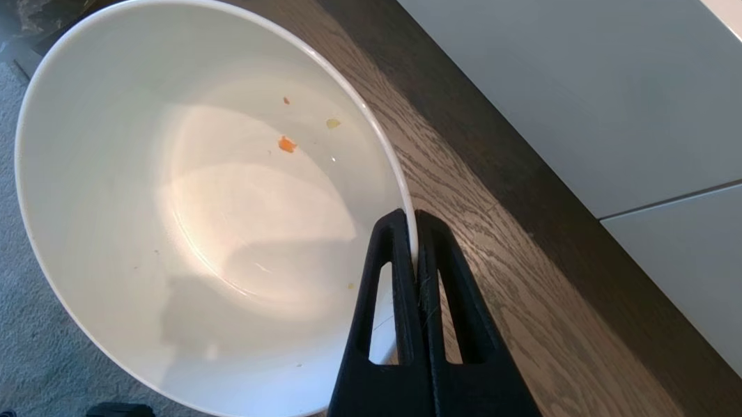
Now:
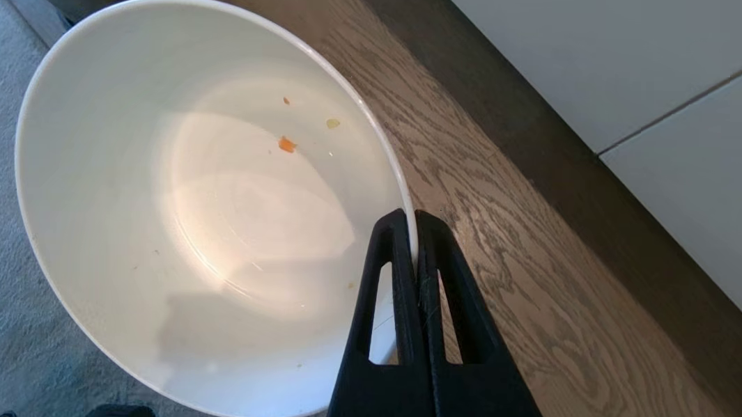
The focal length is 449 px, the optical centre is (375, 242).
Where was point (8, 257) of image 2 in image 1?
[1, 310]
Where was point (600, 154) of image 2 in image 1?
[601, 219]
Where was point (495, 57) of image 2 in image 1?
[494, 107]
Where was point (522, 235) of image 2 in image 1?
[521, 290]
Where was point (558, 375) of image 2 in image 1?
out of view
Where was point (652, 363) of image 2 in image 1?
out of view
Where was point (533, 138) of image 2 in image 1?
[533, 190]
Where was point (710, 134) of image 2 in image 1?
[713, 225]
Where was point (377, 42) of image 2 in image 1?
[375, 92]
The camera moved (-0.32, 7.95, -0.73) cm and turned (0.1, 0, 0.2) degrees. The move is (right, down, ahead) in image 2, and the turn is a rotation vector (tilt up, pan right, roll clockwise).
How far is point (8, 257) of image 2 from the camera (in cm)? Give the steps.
Same point in image 1: (1, 310)
Lens distortion: small
With the camera's turn undone = (1, 310) rotated by (-0.1, 0, -0.2) degrees = (1, 312)
Shift in y = 312 - 257 = 55 px
Pixels from centre = 312 - 242 = 70 px
Depth = (focal length × move down - pixels from centre × move ahead) / shift = (449 × 7.95 - 70 × (-0.73)) / 55 = (3569.55 - (-51.1)) / 55 = 3620.65 / 55 = 65.8 cm
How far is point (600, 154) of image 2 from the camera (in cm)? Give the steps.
Same point in image 1: (601, 219)
Lens distortion: small
With the camera's turn undone = (601, 219) rotated by (-0.1, 0, -0.2) degrees = (601, 219)
Shift in y = 219 - 154 = 65 px
Pixels from centre = 219 - 242 = -23 px
Depth = (focal length × move down - pixels from centre × move ahead) / shift = (449 × 7.95 - (-23) × (-0.73)) / 65 = (3569.55 - 16.79) / 65 = 3552.76 / 65 = 54.7 cm
